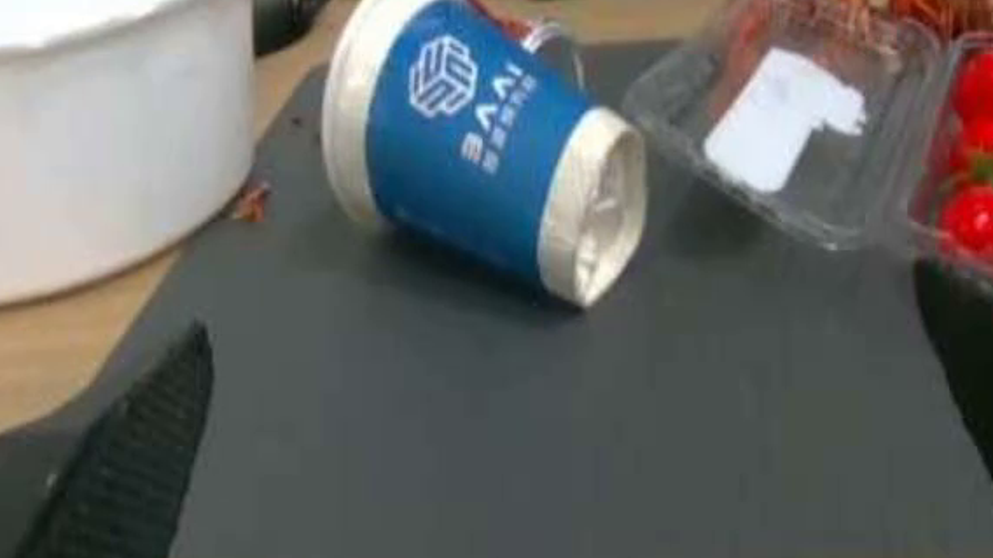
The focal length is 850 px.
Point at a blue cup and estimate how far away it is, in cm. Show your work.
Location: (485, 130)
Endpoints: (332, 56), (640, 240)
Apparent size = √((640 - 332)² + (240 - 56)²) = 359 px
Actual size ≈ 13.7 cm
Distance from the camera = focal length · actual size / apparent size = 850 · 13.7 / 359 = 32.4 cm
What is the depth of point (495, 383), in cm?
30.0
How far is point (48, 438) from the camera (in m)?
0.088
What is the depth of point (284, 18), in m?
0.665
